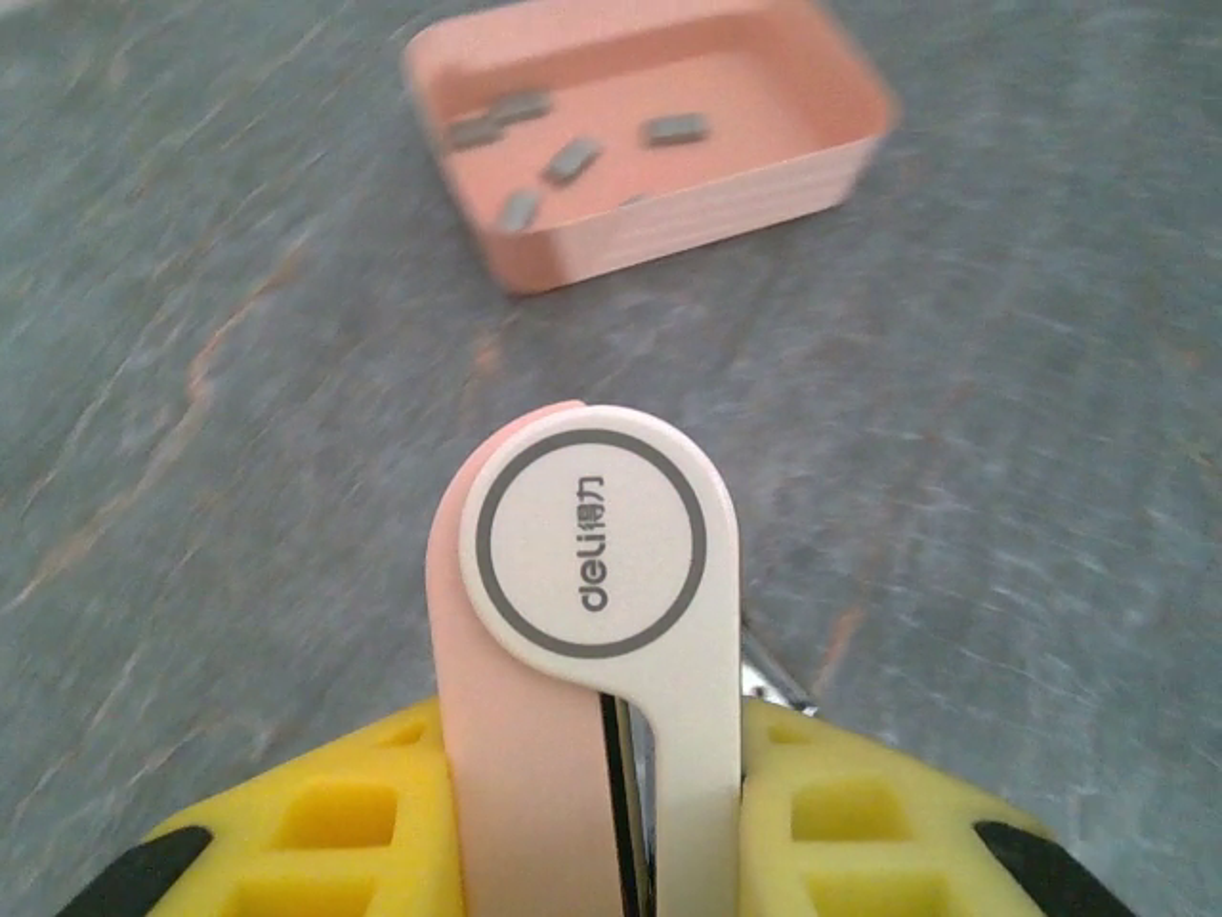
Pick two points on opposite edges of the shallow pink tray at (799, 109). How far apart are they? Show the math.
Physical span ≈ 19.0 cm
Edges: (441, 171), (855, 50)
Apparent span = √((855 - 441)² + (171 - 50)²) = 431 px
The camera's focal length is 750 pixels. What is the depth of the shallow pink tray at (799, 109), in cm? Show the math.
Distance = focal length · physical span / apparent span = 750 · 19.0 / 431 = 33.1 cm
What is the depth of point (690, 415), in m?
0.289
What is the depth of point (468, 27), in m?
0.332
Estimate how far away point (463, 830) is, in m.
0.071
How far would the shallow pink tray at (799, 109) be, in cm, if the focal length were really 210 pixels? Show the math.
Distance = focal length · physical span / apparent span = 210 · 19.0 / 431 = 9.3 cm
